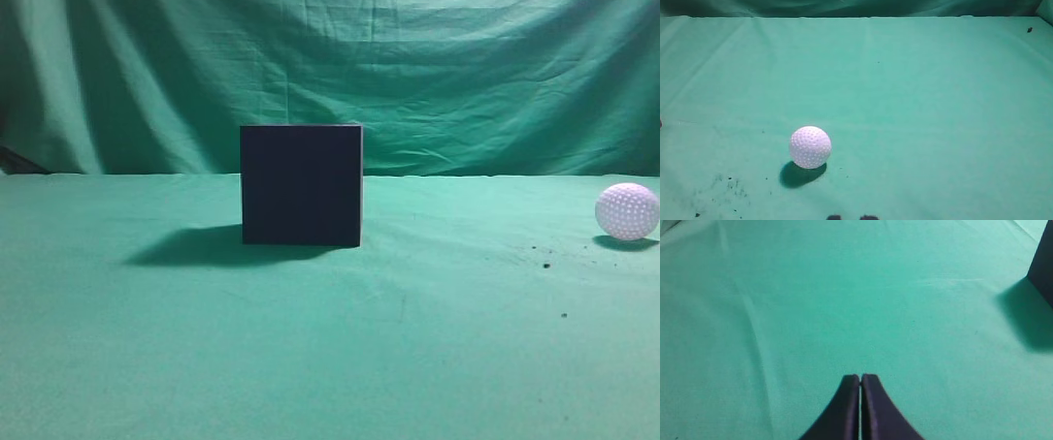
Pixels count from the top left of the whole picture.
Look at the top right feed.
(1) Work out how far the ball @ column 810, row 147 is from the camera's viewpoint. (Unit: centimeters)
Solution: Close to 31.5 centimeters.
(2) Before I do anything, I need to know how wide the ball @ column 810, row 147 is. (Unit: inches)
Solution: Close to 1.5 inches.
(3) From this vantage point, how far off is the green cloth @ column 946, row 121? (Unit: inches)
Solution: That's 15.4 inches.
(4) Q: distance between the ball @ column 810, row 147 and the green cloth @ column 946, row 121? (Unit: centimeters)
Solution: I get 16.0 centimeters.
